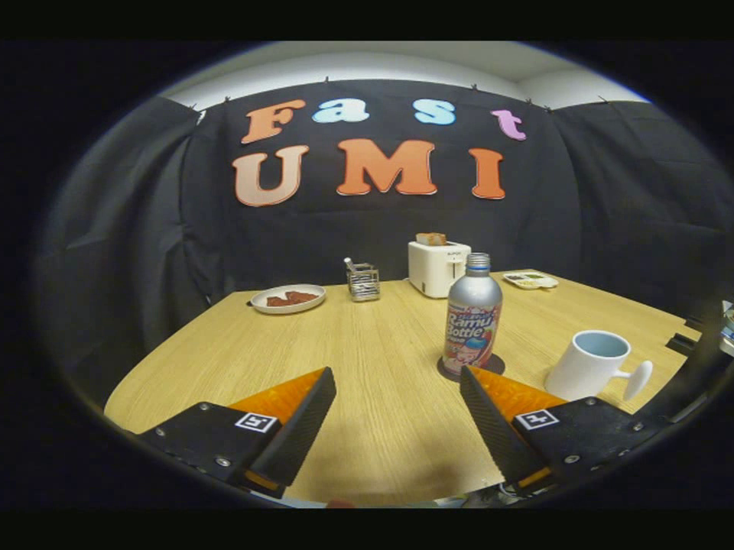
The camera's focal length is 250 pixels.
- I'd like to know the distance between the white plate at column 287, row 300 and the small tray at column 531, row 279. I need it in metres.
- ~0.692 meters
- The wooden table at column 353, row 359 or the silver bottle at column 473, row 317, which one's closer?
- the silver bottle
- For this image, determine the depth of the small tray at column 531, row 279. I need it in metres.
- ~0.631 meters
